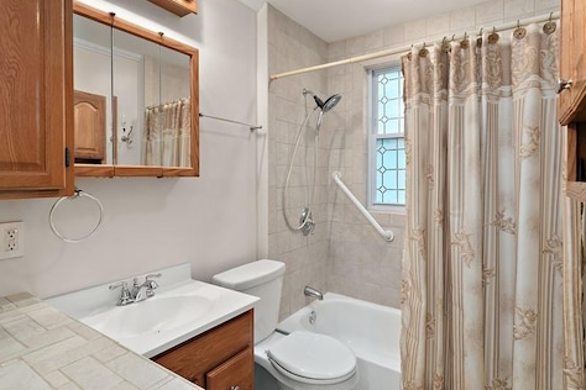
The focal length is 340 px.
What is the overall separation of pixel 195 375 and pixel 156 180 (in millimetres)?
859

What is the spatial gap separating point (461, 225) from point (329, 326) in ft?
4.62

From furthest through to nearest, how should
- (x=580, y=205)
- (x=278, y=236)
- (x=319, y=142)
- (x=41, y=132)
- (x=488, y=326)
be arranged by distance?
1. (x=319, y=142)
2. (x=278, y=236)
3. (x=488, y=326)
4. (x=580, y=205)
5. (x=41, y=132)

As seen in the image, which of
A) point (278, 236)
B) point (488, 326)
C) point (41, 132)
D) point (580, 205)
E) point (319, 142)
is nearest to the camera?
point (41, 132)

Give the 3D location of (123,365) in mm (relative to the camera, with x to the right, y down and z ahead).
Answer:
(-360, 360, 726)

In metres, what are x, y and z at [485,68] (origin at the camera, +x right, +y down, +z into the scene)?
(0.89, -0.59, 1.56)

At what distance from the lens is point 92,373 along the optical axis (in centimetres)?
70

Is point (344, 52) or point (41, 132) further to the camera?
point (344, 52)

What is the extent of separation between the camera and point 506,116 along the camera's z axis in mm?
1557

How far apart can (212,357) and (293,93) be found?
177 cm

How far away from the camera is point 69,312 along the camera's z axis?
4.24ft

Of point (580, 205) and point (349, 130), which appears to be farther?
point (349, 130)

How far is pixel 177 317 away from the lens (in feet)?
4.90

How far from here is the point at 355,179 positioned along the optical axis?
2739 millimetres

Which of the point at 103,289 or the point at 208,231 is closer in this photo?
the point at 103,289

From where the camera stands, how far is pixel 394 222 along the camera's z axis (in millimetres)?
2572

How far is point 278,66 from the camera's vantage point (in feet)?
7.29

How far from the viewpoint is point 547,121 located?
4.77ft

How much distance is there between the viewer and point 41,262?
1238 mm

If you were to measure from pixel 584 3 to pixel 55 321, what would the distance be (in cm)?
144

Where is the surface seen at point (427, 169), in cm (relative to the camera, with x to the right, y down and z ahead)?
(68, -13, 174)

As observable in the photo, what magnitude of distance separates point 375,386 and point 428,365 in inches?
13.3

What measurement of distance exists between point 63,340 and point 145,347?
0.85ft
